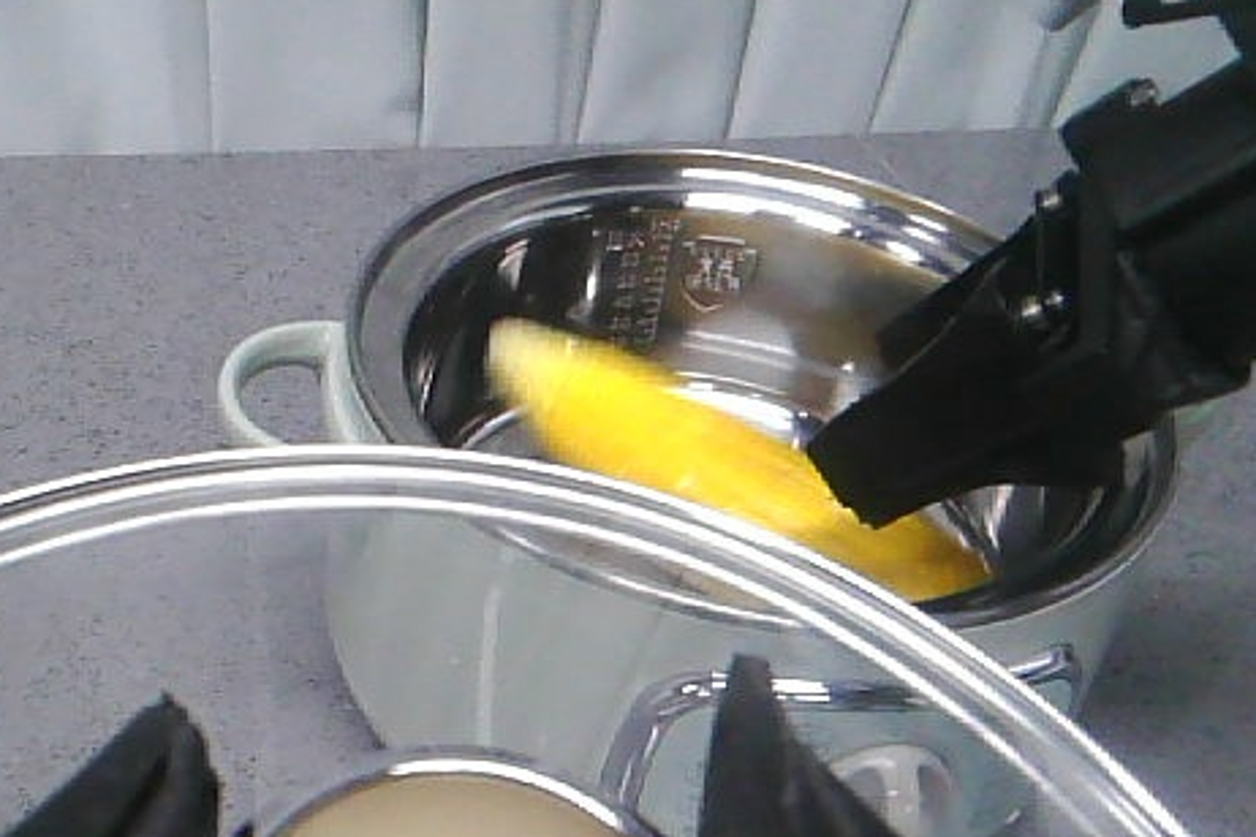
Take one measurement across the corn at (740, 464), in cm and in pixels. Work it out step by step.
True size ≈ 16.8 cm
Opposite edges: (490, 365), (980, 559)
Size in the image = sqrt((980 - 490)^2 + (559 - 365)^2) = 527 px
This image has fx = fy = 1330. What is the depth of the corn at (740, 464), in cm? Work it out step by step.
Depth = focal length * true size / size in the image = 1330 * 16.8 / 527 = 42.4 cm
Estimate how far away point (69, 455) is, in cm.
53.3
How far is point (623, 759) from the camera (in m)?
0.323
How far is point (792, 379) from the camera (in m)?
0.490
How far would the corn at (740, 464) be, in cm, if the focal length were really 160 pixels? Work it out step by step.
Depth = focal length * true size / size in the image = 160 * 16.8 / 527 = 5.1 cm
